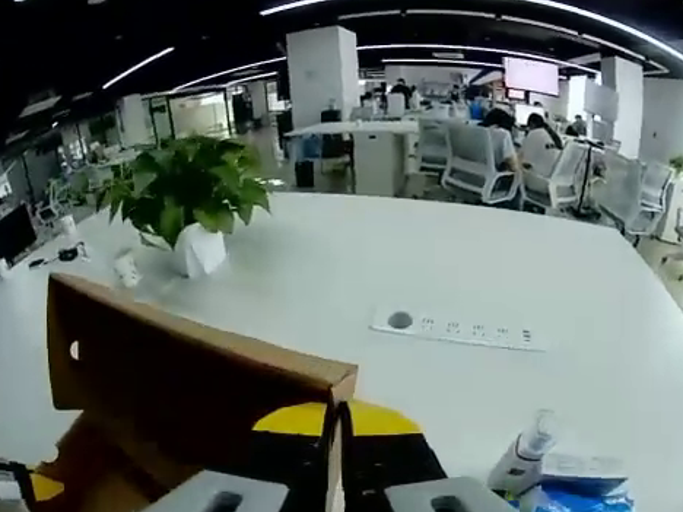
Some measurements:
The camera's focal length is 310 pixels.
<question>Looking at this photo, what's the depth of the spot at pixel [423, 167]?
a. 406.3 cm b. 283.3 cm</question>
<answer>b</answer>
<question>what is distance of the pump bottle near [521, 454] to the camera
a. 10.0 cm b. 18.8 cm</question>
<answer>b</answer>
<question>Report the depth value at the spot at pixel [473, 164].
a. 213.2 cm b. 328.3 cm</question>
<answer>a</answer>
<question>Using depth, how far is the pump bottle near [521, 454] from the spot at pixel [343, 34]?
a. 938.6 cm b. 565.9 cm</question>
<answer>b</answer>
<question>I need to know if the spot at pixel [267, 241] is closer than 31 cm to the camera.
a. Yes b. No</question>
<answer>b</answer>
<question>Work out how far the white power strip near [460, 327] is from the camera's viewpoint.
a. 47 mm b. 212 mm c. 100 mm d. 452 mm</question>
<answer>d</answer>
